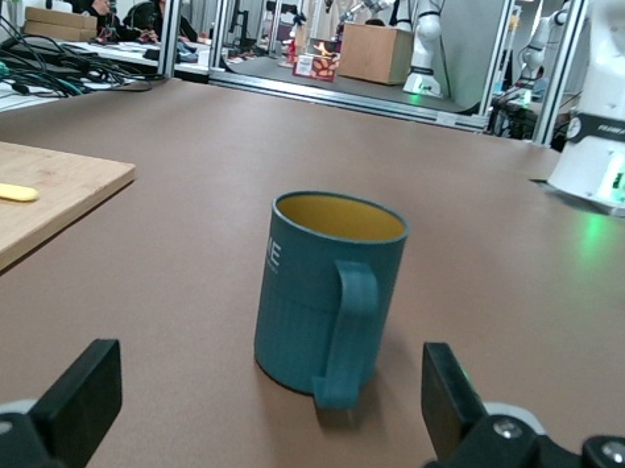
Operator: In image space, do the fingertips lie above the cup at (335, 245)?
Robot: No.
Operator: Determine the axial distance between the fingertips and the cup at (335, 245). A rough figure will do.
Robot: Looks like 0.09 m.
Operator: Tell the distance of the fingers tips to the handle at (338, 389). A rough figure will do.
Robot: I estimate 0.11 m.
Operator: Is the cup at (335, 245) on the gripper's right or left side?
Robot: Hmm, right.
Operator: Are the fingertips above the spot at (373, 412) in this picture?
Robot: Yes.
